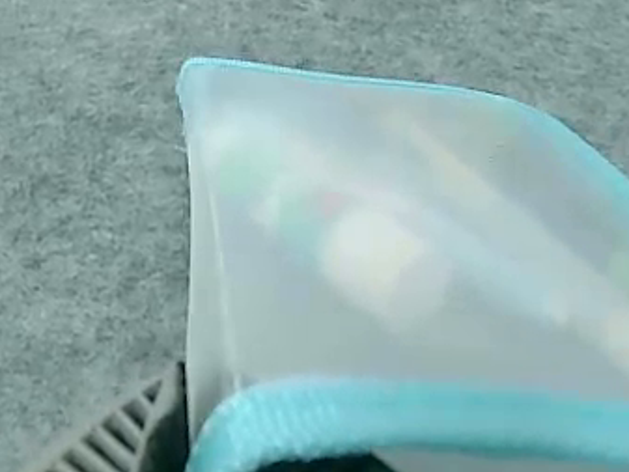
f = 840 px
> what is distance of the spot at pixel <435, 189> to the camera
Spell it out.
twenty-three centimetres
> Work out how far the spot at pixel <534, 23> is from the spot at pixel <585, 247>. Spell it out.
sixteen centimetres
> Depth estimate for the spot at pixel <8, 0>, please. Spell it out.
thirty-three centimetres
